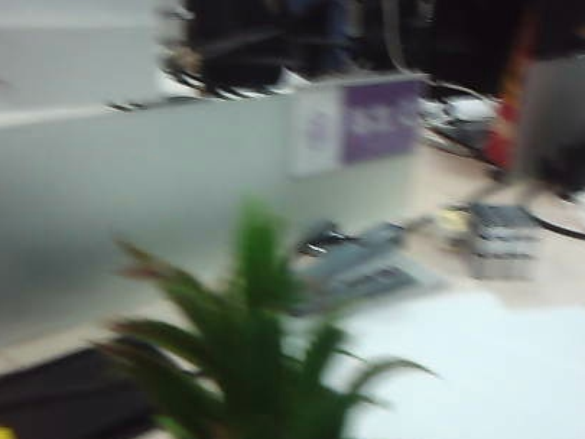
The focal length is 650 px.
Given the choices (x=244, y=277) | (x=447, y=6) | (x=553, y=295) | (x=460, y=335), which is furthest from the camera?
(x=447, y=6)

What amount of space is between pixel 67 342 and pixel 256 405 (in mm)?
391

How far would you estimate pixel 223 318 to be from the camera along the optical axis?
16.6cm

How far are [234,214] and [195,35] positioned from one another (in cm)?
185.6

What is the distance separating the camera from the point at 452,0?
989 millimetres

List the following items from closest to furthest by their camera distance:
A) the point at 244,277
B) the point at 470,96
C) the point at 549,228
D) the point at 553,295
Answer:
1. the point at 244,277
2. the point at 553,295
3. the point at 549,228
4. the point at 470,96

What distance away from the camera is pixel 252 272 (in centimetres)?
16.7

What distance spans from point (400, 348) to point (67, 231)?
0.906 feet

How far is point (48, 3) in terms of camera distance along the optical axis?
0.592m

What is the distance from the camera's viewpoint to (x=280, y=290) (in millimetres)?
166

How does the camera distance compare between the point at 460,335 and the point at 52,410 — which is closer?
the point at 52,410

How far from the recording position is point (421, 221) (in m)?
0.743

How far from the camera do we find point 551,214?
31.48 inches

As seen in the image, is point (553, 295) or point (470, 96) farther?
point (470, 96)

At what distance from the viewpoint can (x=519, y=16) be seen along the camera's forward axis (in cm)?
99.3

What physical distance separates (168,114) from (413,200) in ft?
1.283

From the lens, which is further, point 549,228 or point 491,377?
point 549,228

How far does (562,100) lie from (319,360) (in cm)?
85.4

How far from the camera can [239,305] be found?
0.544 feet

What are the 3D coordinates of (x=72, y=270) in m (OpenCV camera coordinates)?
(-0.174, 0.041, 0.532)

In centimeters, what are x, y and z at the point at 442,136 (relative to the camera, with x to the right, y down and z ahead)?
(25.0, -13.9, 108.8)

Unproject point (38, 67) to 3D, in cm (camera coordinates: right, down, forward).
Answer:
(-21.9, -13.1, 59.4)

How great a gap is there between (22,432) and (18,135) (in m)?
0.199
